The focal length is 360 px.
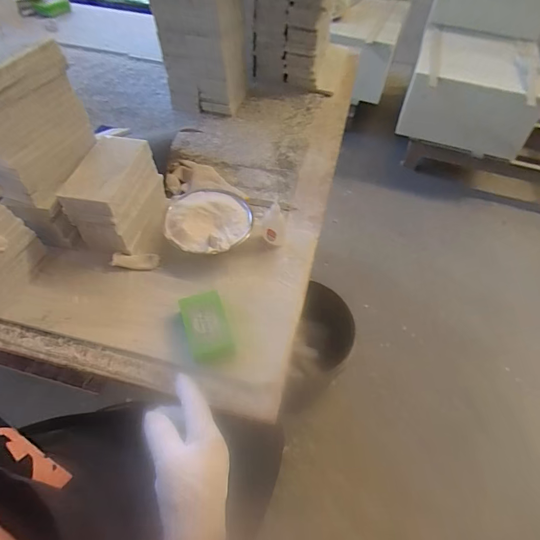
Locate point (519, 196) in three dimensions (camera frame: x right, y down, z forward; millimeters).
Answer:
(1219, -361, 1763)

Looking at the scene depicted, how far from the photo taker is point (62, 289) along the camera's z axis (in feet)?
1.805

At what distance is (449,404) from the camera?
4.297ft

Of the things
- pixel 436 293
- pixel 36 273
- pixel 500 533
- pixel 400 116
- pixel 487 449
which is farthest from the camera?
pixel 400 116

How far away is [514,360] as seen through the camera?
4.402 ft

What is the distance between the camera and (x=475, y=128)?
5.336 feet

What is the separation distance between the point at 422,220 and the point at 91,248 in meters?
1.598

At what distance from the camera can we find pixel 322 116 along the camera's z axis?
874mm

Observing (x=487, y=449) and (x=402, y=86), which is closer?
(x=487, y=449)

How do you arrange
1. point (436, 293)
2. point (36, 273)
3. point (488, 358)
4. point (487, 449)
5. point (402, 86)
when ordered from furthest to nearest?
point (402, 86) → point (436, 293) → point (488, 358) → point (487, 449) → point (36, 273)

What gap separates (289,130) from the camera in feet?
2.763

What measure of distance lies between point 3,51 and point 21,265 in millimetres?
284

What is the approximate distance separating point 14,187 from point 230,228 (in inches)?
12.15

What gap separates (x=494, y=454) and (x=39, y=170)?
4.871 ft

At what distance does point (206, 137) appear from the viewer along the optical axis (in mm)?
793

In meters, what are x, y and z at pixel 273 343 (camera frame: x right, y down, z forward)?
(0.005, 0.108, 0.527)

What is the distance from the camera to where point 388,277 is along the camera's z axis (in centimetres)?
157.7

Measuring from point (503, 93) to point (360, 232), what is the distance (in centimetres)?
81.6

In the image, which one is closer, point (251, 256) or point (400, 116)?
point (251, 256)

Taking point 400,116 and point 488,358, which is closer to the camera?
point 488,358

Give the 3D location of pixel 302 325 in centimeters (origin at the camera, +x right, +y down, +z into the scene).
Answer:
(10.3, 17.6, 113.1)

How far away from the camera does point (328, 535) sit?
106.0 centimetres

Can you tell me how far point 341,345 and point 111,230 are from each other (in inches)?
30.50
